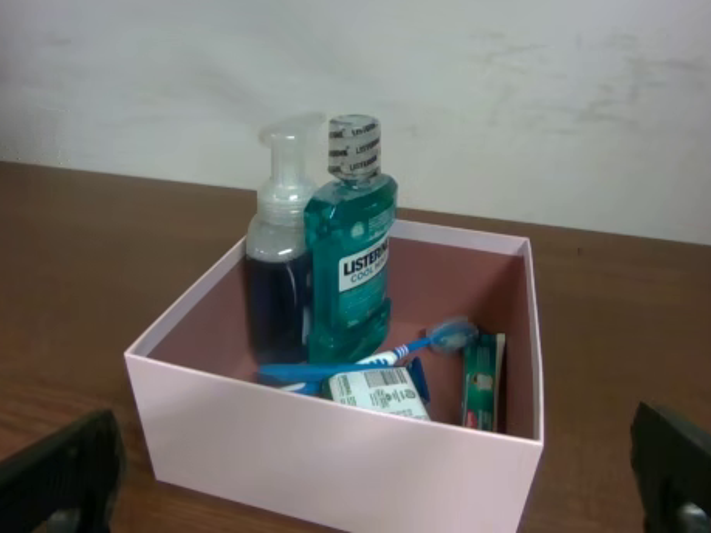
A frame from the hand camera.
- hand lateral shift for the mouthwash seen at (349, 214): left by 11 mm
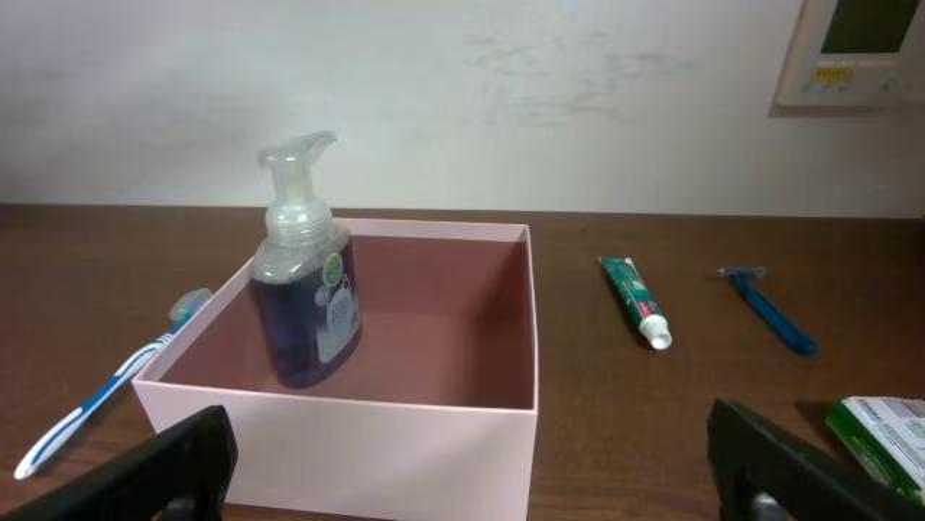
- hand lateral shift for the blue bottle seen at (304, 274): left by 103 mm
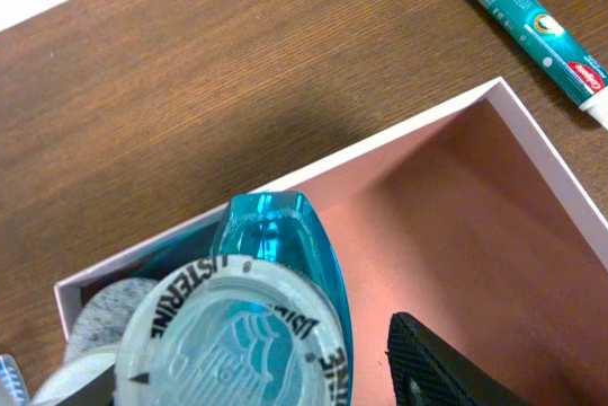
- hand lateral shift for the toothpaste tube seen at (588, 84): right by 179 mm
